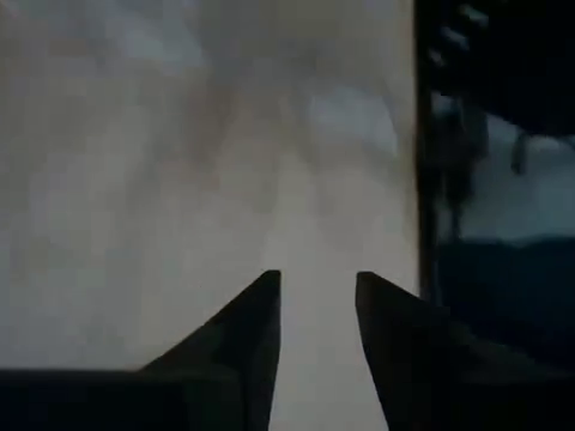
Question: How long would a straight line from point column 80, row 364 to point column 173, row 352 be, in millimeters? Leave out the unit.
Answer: 153

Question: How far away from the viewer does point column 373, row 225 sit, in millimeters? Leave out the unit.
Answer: 298

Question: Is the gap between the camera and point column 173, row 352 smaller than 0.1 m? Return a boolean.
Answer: True

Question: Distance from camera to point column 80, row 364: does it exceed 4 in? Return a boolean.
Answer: True

